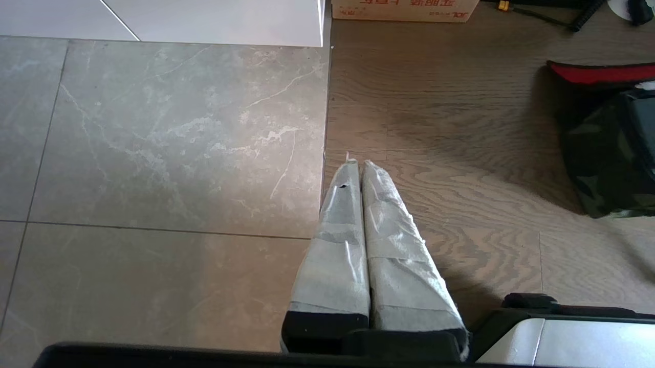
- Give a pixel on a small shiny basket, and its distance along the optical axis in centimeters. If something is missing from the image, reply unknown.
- unknown
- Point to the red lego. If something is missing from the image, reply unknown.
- unknown
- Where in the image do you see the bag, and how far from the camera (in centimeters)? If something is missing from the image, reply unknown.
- [609, 154], 57.7 centimetres
